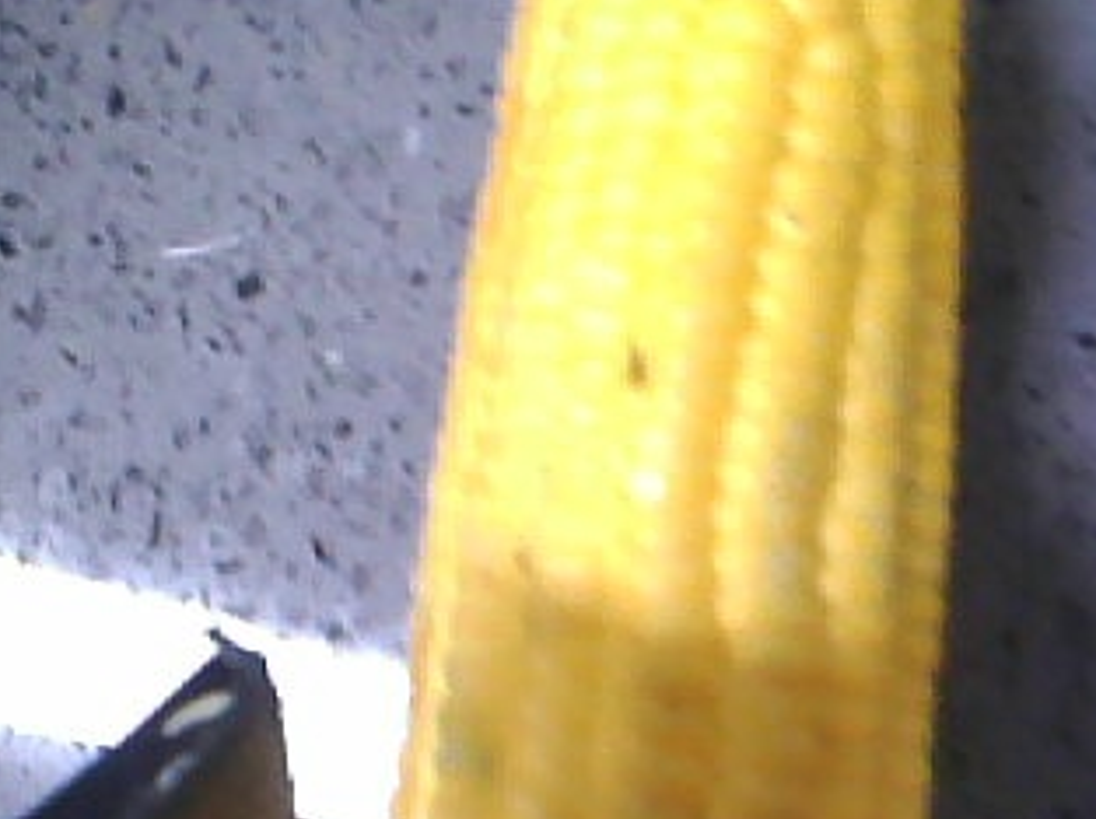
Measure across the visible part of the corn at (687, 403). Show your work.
Real span ≈ 4.6 cm
Endpoints: (449, 383), (955, 426)
Span in pixels = √((955 - 449)² + (426 - 383)²) = 508 px
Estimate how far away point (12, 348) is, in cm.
19.8
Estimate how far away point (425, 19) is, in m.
0.198
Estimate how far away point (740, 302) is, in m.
0.143
